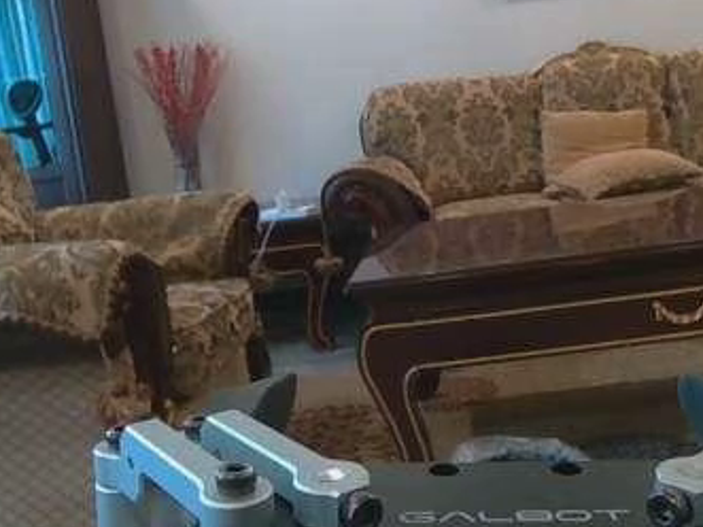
> I need to know which is nearer the camera, the spot at column 578, row 430 or the spot at column 221, row 217. Use a full sentence.
When the spot at column 578, row 430 and the spot at column 221, row 217 are compared by distance to the camera, the closer is the spot at column 578, row 430.
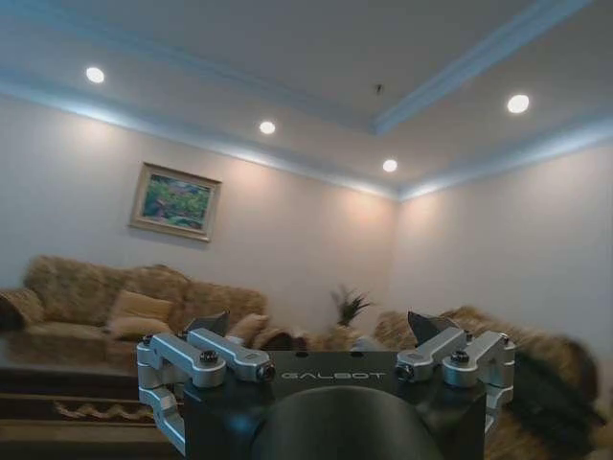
> I need to know which is nearer the camera, the spot at column 209, row 28 or the spot at column 323, row 111. Use a full sentence.
When the spot at column 209, row 28 and the spot at column 323, row 111 are compared by distance to the camera, the closer is the spot at column 209, row 28.
